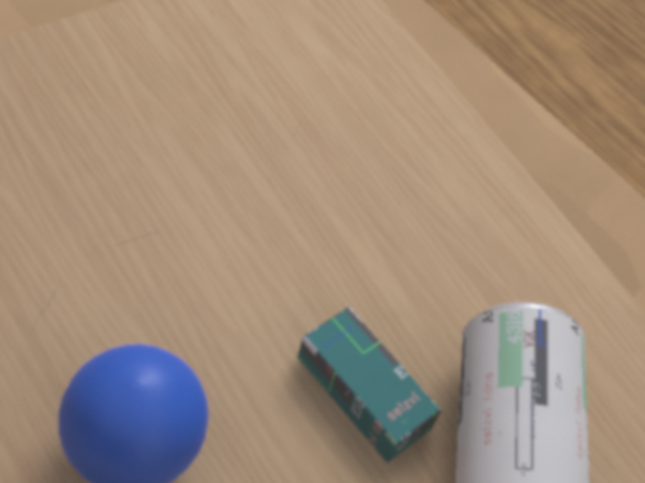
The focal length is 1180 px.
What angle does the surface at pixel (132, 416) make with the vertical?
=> 66°
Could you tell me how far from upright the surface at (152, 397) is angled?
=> 74°
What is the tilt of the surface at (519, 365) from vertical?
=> 71°
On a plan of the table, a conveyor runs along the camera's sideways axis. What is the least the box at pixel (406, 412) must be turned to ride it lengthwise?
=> 51°
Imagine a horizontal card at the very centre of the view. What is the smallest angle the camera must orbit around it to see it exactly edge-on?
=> 55°
